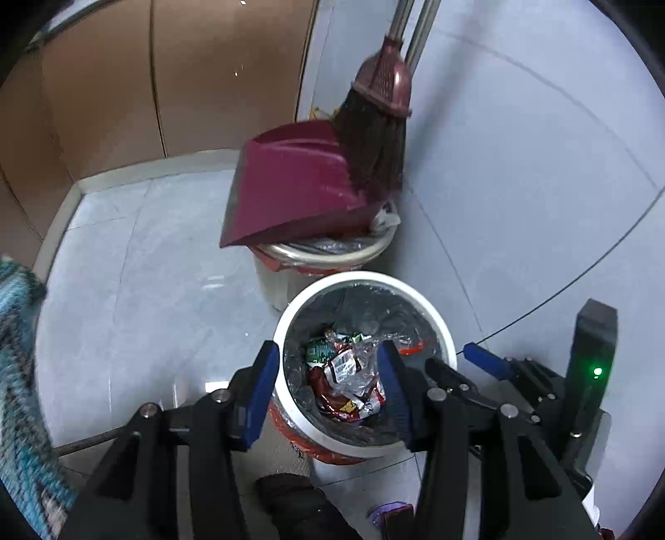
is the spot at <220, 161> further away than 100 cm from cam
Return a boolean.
false
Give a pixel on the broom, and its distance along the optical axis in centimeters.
<374, 137>, 27 cm
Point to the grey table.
no grey table in view
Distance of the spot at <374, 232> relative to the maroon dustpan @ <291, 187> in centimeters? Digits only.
15
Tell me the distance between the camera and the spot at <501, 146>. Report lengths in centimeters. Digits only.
23
